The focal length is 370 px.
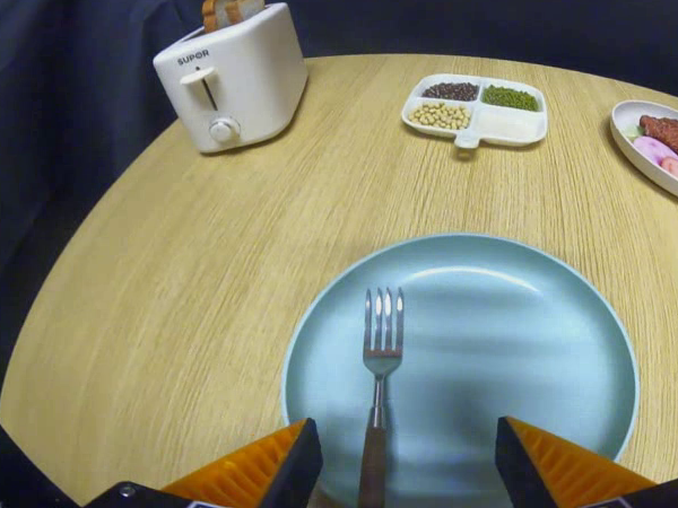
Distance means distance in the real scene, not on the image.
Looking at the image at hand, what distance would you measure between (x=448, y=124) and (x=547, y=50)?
387 mm

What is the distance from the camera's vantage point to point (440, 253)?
24.2 centimetres

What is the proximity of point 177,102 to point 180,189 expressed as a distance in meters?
0.117

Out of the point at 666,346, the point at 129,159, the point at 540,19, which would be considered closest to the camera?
the point at 666,346

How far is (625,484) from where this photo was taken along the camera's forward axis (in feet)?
0.197

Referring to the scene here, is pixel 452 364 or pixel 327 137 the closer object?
pixel 452 364

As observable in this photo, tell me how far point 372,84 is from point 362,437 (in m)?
0.502

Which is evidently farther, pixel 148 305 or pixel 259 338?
pixel 148 305

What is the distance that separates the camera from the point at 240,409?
8.49 inches

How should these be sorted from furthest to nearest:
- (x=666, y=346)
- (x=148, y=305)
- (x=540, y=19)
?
(x=540, y=19) → (x=148, y=305) → (x=666, y=346)

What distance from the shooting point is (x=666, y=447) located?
12.7 cm

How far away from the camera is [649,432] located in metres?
0.139

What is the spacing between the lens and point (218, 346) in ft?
0.826

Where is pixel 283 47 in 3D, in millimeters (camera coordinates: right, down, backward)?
(-80, -282, -376)

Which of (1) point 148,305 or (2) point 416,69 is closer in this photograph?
(1) point 148,305

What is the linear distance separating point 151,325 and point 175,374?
60 millimetres

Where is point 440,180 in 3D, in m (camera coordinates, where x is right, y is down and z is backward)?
(0.089, -0.078, -0.320)

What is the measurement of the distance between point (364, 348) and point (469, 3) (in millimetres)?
661

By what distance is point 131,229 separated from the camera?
37.8 cm

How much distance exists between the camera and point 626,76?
0.439 metres

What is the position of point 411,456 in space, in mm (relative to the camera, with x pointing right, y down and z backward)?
(35, 127, -172)

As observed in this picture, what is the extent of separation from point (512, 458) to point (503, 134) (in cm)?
33.7

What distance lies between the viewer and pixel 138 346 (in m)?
0.267
